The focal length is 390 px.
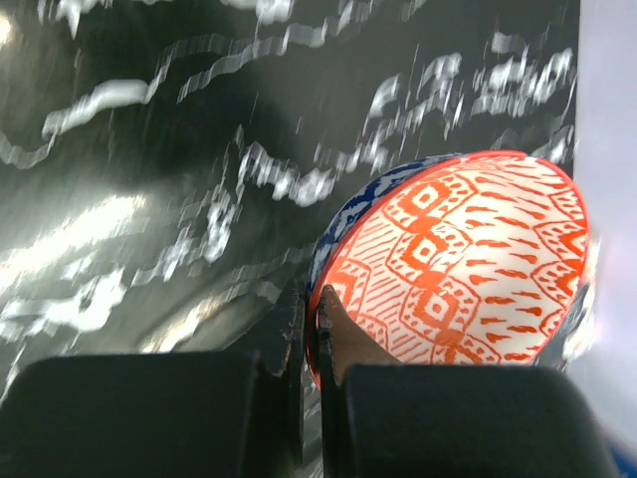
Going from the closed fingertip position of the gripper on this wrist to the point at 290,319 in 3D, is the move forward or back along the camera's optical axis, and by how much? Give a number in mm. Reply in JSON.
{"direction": "back", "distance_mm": 47}

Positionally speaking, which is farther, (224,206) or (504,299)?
(224,206)

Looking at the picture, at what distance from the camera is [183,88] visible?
201 millimetres

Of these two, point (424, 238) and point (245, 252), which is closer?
point (424, 238)

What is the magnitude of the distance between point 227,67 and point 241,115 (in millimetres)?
26

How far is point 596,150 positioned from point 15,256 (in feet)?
1.48

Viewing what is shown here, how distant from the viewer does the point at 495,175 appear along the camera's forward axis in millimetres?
145

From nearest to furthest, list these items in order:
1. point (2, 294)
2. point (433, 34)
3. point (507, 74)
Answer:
1. point (2, 294)
2. point (433, 34)
3. point (507, 74)

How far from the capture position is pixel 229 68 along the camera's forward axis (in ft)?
0.68

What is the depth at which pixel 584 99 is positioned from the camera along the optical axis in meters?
0.34

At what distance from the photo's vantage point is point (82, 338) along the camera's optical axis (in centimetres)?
22.6

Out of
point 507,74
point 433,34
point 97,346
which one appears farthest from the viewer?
point 507,74

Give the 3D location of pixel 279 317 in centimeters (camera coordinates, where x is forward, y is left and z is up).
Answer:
(10.6, 1.1, -2.0)

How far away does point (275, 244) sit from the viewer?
0.26m

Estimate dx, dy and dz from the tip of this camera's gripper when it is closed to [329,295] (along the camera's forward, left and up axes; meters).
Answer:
(-0.027, -0.005, 0.003)

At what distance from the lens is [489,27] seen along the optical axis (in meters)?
0.28

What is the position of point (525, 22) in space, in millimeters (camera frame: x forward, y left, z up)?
(288, -154, 166)

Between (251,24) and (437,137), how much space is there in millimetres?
158

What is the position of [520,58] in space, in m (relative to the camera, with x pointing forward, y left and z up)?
(0.300, -0.156, 0.144)

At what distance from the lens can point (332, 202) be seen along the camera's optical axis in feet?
0.89

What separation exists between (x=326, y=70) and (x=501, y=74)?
0.15 m

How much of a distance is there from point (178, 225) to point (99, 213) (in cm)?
4.2

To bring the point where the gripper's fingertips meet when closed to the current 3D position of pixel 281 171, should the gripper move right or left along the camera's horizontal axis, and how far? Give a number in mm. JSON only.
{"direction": "left", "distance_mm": 22}

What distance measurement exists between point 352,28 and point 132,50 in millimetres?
124

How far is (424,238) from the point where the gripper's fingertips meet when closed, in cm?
5.2

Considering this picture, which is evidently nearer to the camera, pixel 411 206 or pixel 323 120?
pixel 411 206

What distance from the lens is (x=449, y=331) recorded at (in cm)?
17.0
